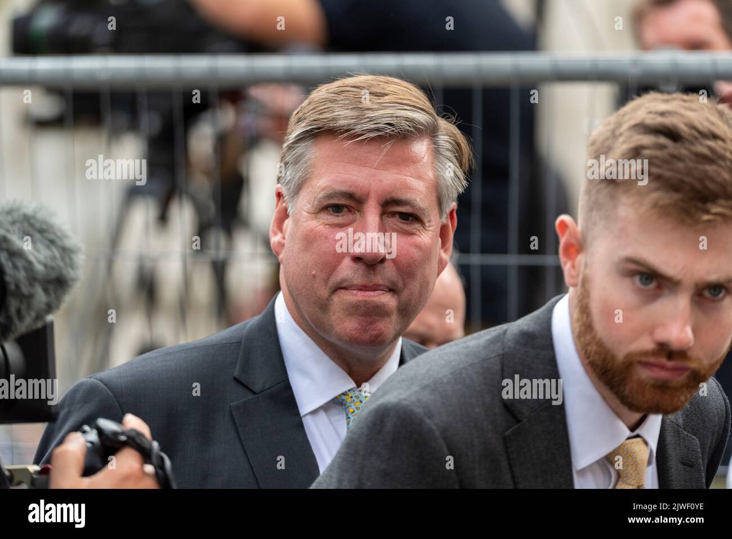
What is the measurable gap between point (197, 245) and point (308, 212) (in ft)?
6.47

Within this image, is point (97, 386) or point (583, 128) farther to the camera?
point (583, 128)

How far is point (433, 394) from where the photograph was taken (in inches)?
80.3

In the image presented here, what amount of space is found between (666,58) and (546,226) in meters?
0.75

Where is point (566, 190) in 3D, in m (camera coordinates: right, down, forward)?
(0.73, -0.29, 4.35)

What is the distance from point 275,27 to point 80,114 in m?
0.77

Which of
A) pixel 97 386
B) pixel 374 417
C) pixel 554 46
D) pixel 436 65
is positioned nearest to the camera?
pixel 374 417

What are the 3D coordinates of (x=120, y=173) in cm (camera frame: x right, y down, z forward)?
(-87, -34, 425)

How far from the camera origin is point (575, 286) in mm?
2129

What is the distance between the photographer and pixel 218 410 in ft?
8.13

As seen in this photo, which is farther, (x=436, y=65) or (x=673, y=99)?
(x=436, y=65)

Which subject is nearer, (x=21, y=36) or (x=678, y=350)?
(x=678, y=350)

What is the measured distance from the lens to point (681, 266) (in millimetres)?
2039

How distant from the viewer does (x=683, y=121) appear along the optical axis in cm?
205

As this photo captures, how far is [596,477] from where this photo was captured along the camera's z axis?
2.17m

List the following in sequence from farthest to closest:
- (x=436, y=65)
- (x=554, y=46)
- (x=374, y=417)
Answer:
(x=554, y=46)
(x=436, y=65)
(x=374, y=417)

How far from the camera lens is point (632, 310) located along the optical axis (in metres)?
2.05

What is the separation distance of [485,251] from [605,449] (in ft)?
7.15

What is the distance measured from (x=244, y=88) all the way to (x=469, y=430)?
7.81 feet

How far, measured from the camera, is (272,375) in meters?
2.55

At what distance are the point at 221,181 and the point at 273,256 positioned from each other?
1.12ft

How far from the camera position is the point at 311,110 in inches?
99.7

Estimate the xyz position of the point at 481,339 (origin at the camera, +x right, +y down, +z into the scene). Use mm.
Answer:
(215, 130, 2223)
